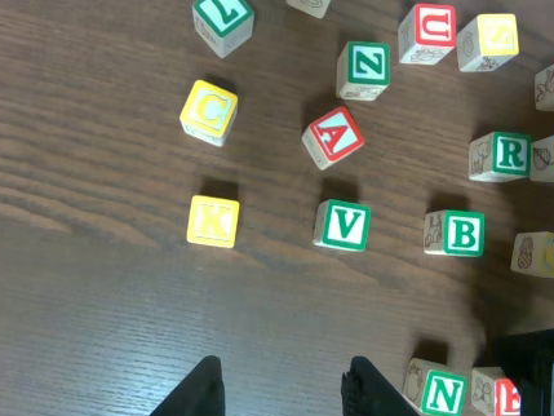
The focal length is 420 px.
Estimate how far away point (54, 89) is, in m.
0.286
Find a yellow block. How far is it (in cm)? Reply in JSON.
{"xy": [497, 25], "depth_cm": 29.6}
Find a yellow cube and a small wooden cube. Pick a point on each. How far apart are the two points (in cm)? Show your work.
Yellow cube: at (213, 215), depth ~ 26.7 cm
Small wooden cube: at (364, 72), depth ~ 28.3 cm
Offset across the image ~ 13.9 cm
Depth offset = 28.3 - 26.7 = 1.6 cm
Distance = sqrt(offset across the image**2 + depth offset**2) = sqrt(13.9**2 + 1.6**2) = 14.0 cm
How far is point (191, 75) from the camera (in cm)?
29.8
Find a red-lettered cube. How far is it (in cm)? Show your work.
Location: (333, 140)
Opposite edges: (309, 151), (355, 124)
Size in pixels = sqrt((355 - 309)**2 + (151 - 124)**2) = 53 px
True size ~ 3.6 cm
Depth = focal length * true size / size in pixels = 420 * 3.6 / 53 = 28.5 cm
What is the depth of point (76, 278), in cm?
28.3
